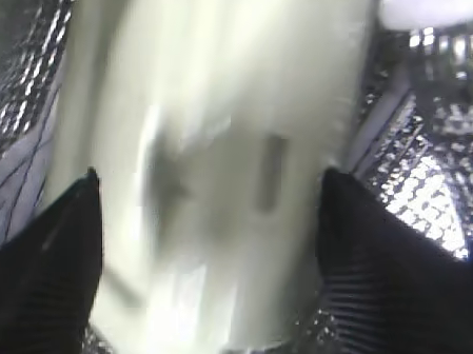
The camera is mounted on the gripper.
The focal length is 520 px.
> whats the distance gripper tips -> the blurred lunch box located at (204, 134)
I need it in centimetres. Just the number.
1.9
